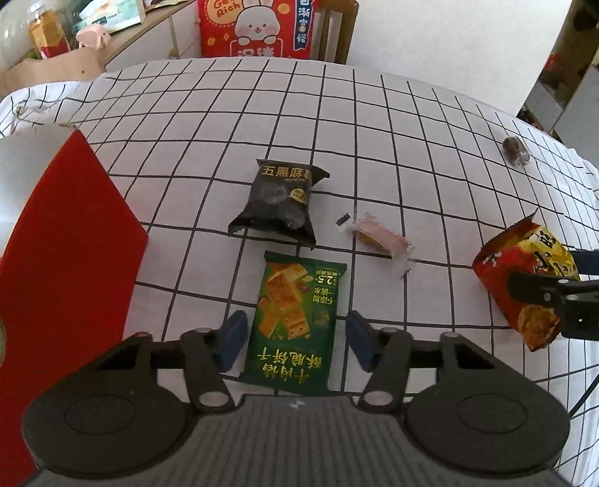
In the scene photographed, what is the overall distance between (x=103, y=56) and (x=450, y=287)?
587 millimetres

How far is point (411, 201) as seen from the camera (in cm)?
21.4

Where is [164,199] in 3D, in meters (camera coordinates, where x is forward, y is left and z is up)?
(0.204, 0.106, 0.041)

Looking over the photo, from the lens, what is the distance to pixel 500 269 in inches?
5.93

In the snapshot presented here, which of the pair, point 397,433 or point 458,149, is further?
point 458,149

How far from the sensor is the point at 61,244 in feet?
0.316

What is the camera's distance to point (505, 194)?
0.230 metres

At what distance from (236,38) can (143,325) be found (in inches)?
31.69

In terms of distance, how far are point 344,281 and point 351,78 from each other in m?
0.267

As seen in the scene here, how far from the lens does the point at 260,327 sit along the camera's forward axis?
154mm

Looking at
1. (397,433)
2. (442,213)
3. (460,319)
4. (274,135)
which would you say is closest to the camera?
(397,433)

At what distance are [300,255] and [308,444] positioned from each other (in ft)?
0.483

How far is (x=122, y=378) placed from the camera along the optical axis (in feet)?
0.195

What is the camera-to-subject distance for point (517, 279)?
0.453 ft

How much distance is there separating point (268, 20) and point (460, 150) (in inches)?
26.89

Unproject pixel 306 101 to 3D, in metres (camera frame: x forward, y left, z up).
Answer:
(0.269, -0.010, 0.158)

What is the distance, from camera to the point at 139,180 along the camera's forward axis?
0.213 m

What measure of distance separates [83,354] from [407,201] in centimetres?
25.0

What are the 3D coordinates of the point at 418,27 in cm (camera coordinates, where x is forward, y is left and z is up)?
(65.1, -41.1, 75.0)

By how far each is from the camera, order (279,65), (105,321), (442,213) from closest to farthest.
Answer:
(105,321)
(442,213)
(279,65)

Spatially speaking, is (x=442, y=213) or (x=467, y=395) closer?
(x=467, y=395)

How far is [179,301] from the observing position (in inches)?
6.64

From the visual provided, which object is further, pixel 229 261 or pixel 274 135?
pixel 274 135
